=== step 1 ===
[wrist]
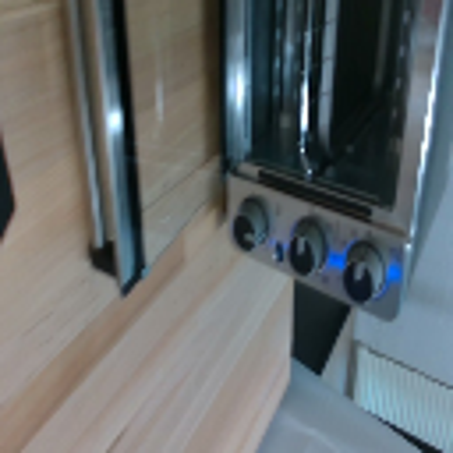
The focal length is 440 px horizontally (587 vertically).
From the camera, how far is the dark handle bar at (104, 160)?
31.3 cm.
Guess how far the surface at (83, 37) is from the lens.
29.1 cm.
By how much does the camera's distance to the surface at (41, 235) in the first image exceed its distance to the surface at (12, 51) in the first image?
4.1 cm.
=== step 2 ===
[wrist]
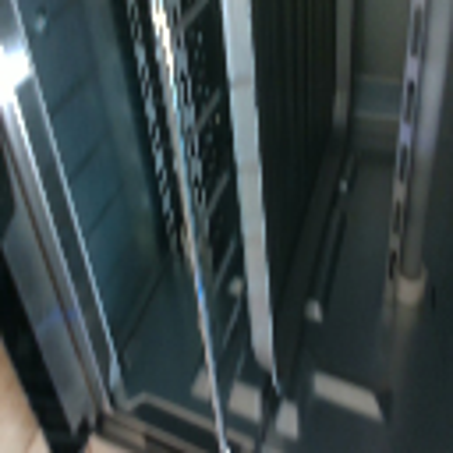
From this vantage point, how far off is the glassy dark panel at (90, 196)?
21.0 cm.
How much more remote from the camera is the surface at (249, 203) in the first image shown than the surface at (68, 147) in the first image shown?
14.7 cm.
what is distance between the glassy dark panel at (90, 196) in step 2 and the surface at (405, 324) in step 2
17.1 cm.
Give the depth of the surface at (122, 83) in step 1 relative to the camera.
30.3 cm.
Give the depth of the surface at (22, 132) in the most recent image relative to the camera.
16.5 cm.
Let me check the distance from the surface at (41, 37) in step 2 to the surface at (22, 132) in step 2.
3.2 cm.
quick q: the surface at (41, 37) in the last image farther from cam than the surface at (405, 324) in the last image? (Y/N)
N.
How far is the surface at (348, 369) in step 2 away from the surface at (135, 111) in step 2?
15.3 cm.
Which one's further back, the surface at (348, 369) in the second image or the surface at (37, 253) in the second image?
The surface at (348, 369) in the second image.
